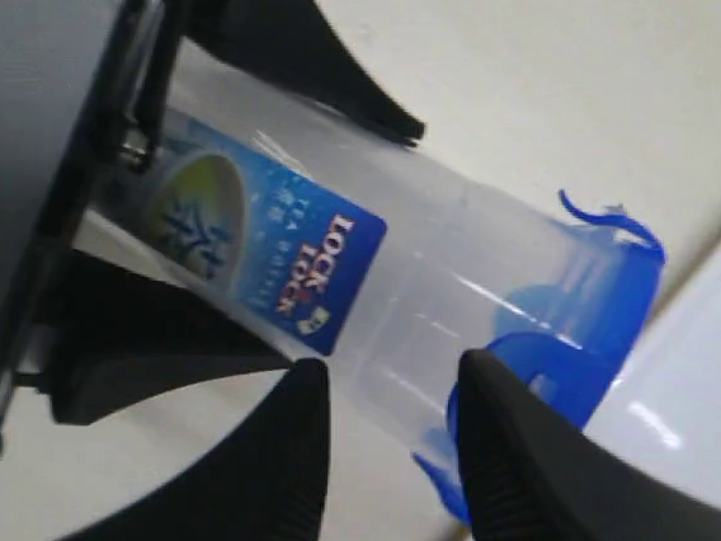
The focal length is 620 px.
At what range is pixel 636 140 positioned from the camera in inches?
10.22

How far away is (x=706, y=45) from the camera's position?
0.850 feet

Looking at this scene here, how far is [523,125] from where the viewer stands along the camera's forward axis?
0.254 metres

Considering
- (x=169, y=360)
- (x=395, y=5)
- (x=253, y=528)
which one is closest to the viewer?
(x=253, y=528)

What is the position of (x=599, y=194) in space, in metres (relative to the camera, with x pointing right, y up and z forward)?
(0.100, 0.032, 0.260)

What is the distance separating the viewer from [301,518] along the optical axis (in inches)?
3.42

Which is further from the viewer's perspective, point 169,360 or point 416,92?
point 416,92

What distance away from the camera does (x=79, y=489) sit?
257mm

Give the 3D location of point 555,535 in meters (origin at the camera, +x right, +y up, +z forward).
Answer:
(0.019, -0.025, 0.060)

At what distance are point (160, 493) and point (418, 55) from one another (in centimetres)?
21.2

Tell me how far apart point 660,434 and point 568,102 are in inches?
5.85

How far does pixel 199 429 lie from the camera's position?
0.257 meters

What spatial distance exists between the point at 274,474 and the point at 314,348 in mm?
68

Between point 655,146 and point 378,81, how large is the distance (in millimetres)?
119

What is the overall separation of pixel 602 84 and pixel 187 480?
0.785ft

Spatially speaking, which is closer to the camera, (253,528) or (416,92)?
(253,528)

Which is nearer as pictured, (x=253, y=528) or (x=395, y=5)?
(x=253, y=528)

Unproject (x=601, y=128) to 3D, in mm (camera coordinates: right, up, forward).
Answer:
(99, 58, 257)

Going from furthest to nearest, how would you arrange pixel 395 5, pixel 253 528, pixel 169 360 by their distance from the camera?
pixel 395 5
pixel 169 360
pixel 253 528

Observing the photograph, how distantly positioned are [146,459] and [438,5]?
215 millimetres

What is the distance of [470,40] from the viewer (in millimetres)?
247

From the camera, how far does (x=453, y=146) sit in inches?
9.91

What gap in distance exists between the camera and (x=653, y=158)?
0.857ft
